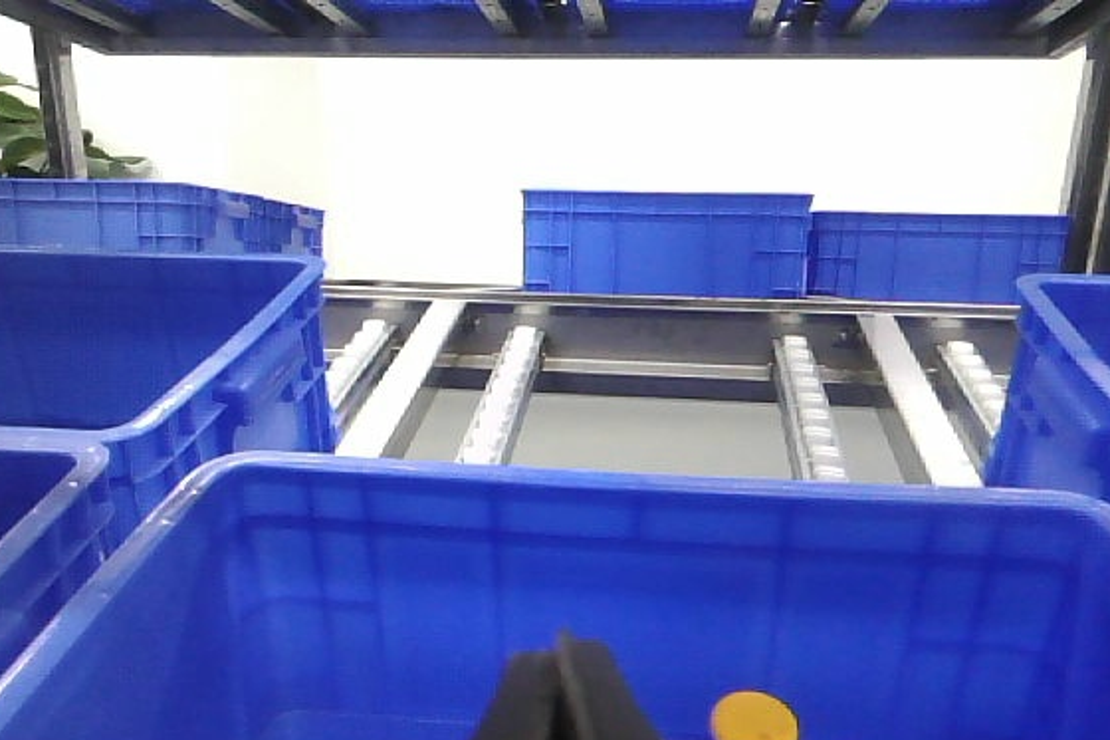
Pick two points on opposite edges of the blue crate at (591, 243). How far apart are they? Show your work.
Physical span ≈ 41.3 cm
Opposite edges: (525, 242), (804, 246)
Span in the image = sqrt((804 - 525)^2 + (246 - 242)^2) = 279 px
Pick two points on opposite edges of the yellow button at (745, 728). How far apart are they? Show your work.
Physical span ≈ 3.8 cm
Opposite edges: (710, 728), (797, 728)
Span in the image = 797 - 710 = 87 px
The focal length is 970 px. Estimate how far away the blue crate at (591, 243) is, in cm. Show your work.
Distance = focal length * physical span / span in the image = 970 * 41.3 / 279 = 143.6 cm
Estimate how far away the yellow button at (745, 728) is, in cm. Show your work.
Distance = focal length * physical span / span in the image = 970 * 3.8 / 87 = 42.4 cm
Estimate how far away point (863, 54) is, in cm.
186.9
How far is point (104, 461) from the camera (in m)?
0.480
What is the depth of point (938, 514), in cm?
44.6
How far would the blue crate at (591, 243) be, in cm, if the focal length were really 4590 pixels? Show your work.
Distance = focal length * physical span / span in the image = 4590 * 41.3 / 279 = 679.5 cm
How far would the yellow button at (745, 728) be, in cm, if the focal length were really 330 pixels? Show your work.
Distance = focal length * physical span / span in the image = 330 * 3.8 / 87 = 14.4 cm
